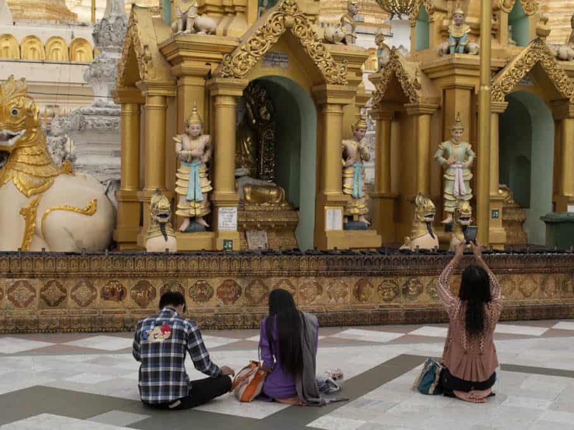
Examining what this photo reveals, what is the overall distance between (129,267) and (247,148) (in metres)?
4.85

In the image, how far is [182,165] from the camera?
1168 centimetres

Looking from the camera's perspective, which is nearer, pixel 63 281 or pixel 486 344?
pixel 486 344

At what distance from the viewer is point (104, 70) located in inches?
671

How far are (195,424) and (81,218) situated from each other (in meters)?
6.25

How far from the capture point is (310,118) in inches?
505

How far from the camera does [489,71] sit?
11.7 meters

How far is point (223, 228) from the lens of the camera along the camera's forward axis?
11848mm

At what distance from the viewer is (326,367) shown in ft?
25.8

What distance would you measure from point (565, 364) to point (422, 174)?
274 inches

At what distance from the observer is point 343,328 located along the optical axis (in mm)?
9909

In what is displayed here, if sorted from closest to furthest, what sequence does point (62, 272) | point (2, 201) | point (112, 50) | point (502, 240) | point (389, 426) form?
point (389, 426) < point (62, 272) < point (2, 201) < point (502, 240) < point (112, 50)

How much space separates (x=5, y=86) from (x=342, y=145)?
178 inches

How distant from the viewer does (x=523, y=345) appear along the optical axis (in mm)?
9089

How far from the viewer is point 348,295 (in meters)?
10.1

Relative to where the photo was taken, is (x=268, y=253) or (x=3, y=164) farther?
(x=3, y=164)

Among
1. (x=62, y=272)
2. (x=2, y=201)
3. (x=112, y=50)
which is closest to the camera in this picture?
(x=62, y=272)

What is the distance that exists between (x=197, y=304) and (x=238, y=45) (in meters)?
3.87

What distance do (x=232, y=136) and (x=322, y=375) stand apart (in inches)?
214

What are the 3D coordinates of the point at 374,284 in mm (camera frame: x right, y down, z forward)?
(961, 761, 10153)

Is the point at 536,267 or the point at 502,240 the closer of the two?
the point at 536,267

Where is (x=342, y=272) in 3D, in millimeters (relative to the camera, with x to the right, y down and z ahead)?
(598, 626, 9979)

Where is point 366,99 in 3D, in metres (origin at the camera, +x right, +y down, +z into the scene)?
(1.23, -1.80, 14.36)
